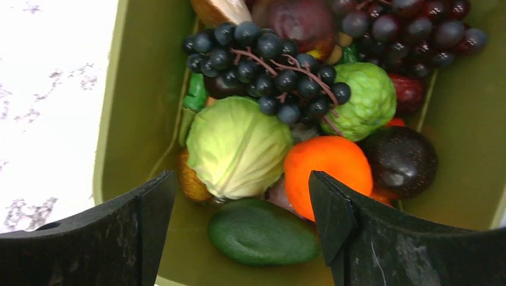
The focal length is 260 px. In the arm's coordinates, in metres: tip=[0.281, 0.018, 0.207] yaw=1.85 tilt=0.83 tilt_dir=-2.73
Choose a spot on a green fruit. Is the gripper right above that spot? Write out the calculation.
Green fruit: at (257, 232)
Going straight down, the gripper lands at: (257, 162)
Gap right in the picture: about 0.001 m
Gap up in the picture: about -0.054 m
Picture right, in the arm's axes = (cos(yaw), sin(yaw)) = (cos(1.85), sin(1.85)) = (-0.276, 0.961)
Picture up, in the arm's axes = (-sin(yaw), cos(yaw)) = (-0.961, -0.276)
Move = gap right * picture right + gap up * picture up = 0.001 * (-0.276, 0.961) + (-0.054) * (-0.961, -0.276) = (0.052, 0.016) m
Target = tip + move = (0.281, 0.018) + (0.052, 0.016) = (0.333, 0.034) m
Length of the move = sqrt(0.052^2 + 0.016^2) = 0.054 m
Lined up (within 0.02 m)? 0.054 >= 0.02, so no
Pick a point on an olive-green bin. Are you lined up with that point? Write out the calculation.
Olive-green bin: at (460, 121)
Going straight down, the gripper lands at: (257, 162)
Gap right in the picture: about 0.168 m
Gap up in the picture: about 0.033 m
Picture right, in the arm's axes = (cos(yaw), sin(yaw)) = (cos(1.85), sin(1.85)) = (-0.276, 0.961)
Picture up, in the arm's axes = (-sin(yaw), cos(yaw)) = (-0.961, -0.276)
Move = gap right * picture right + gap up * picture up = 0.168 * (-0.276, 0.961) + 0.033 * (-0.961, -0.276) = (-0.078, 0.152) m
Target = tip + move = (0.281, 0.018) + (-0.078, 0.152) = (0.203, 0.170) m
Length of the move = sqrt((-0.078)^2 + 0.152^2) = 0.171 m
Lined up (within 0.02 m)? 0.171 >= 0.02, so no
